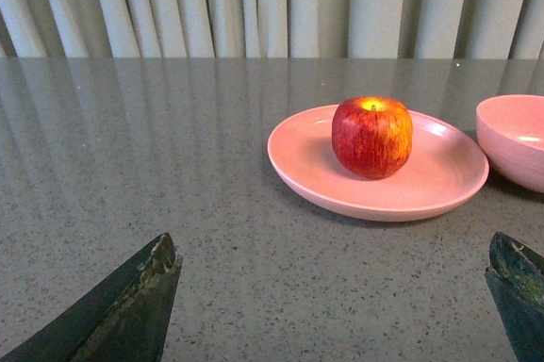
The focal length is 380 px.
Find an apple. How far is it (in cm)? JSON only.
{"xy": [371, 136], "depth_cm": 29.6}
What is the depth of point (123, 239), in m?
0.270
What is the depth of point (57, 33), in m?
0.710
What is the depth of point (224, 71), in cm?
63.5
